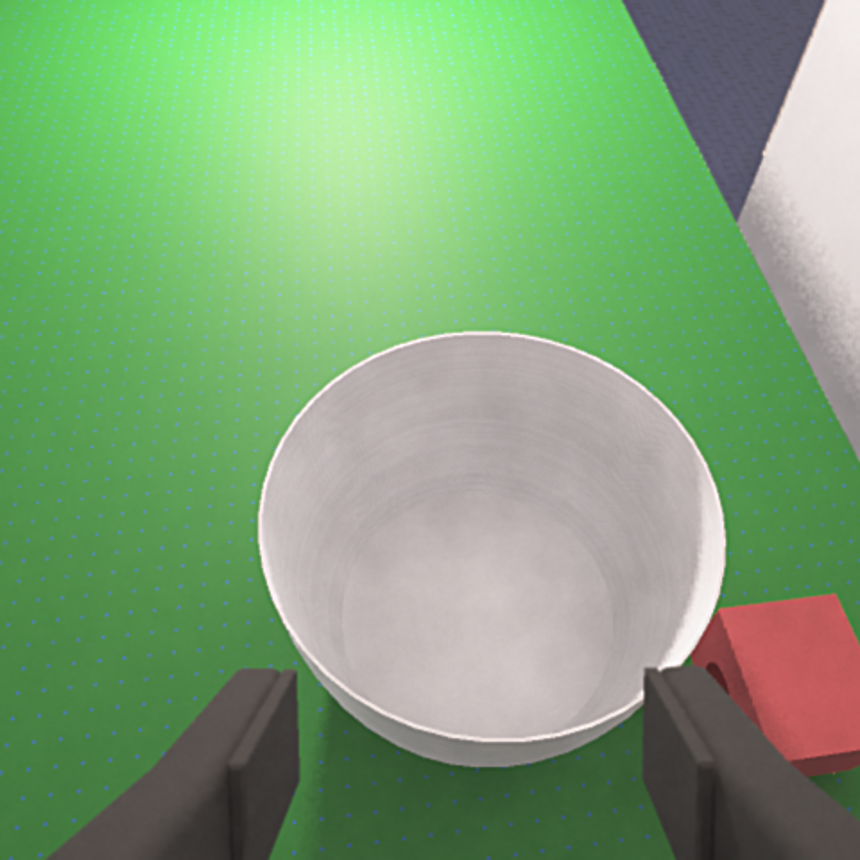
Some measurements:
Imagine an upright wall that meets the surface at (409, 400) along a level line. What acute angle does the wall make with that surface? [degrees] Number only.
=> 6
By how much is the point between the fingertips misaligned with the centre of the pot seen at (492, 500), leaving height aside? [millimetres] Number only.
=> 117
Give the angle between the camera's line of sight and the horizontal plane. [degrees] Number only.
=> 54
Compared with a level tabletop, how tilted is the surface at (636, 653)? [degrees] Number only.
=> 73
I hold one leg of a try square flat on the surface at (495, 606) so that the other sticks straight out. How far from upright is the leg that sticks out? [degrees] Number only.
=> 0
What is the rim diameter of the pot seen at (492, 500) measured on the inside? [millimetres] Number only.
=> 176
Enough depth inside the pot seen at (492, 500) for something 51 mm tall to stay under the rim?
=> Yes
